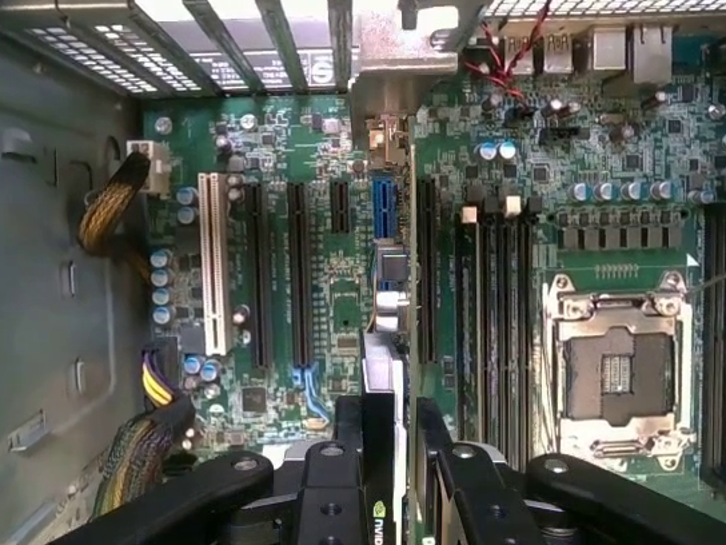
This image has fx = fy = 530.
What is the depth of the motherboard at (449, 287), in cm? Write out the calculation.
True span ≈ 26.7 cm
Endpoints: (152, 287), (695, 287)
Span in pixels = 695 - 152 = 543 px
Distance from the camera = focal length · true span / span in pixels = 530 · 26.7 / 543 = 26.1 cm
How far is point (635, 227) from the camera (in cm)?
25.2
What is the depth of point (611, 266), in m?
0.258
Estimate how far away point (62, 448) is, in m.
0.192
